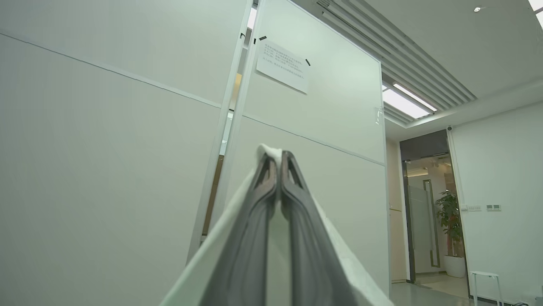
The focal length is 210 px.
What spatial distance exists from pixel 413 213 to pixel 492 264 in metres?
1.115

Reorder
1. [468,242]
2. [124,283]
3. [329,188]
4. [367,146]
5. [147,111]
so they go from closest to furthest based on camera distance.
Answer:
1. [124,283]
2. [147,111]
3. [329,188]
4. [367,146]
5. [468,242]

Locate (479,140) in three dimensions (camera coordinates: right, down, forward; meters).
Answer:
(2.980, -0.081, 2.823)

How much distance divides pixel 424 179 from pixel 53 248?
437.8 centimetres

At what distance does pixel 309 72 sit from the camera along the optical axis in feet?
3.593

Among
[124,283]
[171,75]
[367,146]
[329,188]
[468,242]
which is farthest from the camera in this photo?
[468,242]

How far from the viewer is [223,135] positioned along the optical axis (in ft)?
2.633

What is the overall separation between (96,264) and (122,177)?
24.8 centimetres

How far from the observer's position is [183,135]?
0.728m

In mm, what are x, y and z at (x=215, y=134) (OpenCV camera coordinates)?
(-210, -43, 785)

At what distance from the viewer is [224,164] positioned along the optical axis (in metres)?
0.776

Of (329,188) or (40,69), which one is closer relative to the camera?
(40,69)

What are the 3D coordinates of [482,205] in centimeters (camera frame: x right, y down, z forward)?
(284.1, 79.8, 263.3)

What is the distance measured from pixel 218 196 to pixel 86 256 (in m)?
0.394

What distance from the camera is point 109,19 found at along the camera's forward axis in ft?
2.253

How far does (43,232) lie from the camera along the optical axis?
50.7cm

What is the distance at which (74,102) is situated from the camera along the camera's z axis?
0.594 m

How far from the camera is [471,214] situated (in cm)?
270.9

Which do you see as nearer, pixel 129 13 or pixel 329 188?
pixel 129 13

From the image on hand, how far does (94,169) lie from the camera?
0.588 m

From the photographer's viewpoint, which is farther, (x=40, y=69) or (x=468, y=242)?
(x=468, y=242)

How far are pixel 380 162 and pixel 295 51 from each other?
822 mm

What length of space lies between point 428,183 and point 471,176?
679 millimetres
